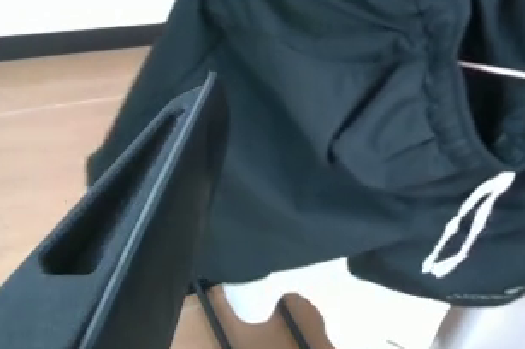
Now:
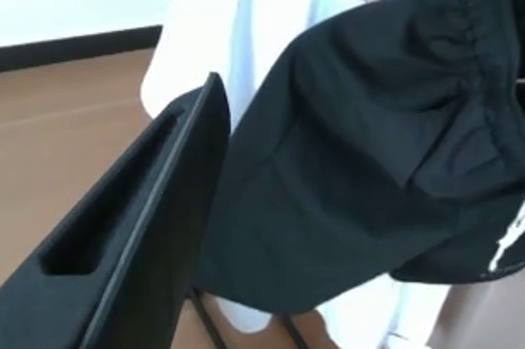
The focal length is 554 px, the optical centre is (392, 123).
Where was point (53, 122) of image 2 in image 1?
[72, 110]
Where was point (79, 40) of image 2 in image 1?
[102, 31]
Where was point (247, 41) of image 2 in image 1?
hidden
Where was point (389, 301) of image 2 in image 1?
[395, 309]
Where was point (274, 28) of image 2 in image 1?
hidden
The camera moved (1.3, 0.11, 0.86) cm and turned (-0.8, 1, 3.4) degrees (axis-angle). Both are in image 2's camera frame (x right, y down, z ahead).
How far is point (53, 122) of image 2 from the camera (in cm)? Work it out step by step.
In image 1: (72, 110)
Lens distortion: small
Without the rotation = (72, 110) rotated by (0.8, -1, -3.4) degrees = (58, 122)
Parallax in x = 58 - 53 = 5 px, too small to triangulate
Depth ≈ 164.2 cm
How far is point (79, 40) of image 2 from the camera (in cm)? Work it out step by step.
In image 1: (102, 31)
Lens distortion: small
Without the rotation = (102, 31) rotated by (0.8, -1, -3.4) degrees = (84, 40)
Parallax in x = 84 - 79 = 5 px, too small to triangulate
Depth ≈ 176.2 cm
